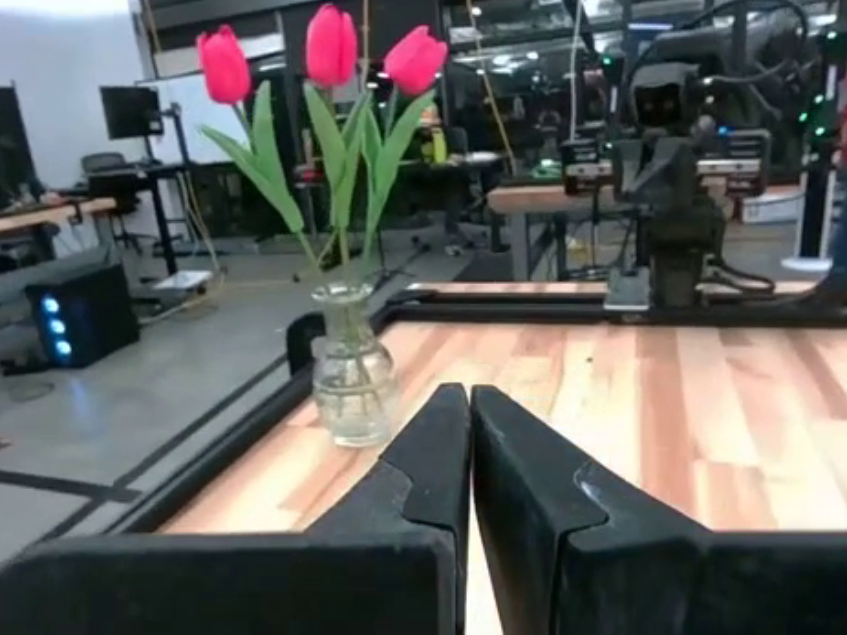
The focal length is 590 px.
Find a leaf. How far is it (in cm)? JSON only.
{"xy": [273, 193], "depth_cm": 44.2}
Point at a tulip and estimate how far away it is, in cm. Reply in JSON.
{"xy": [220, 52], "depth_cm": 39.6}
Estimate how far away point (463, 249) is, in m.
4.804
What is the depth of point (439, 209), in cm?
471.9
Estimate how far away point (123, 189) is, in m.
3.870
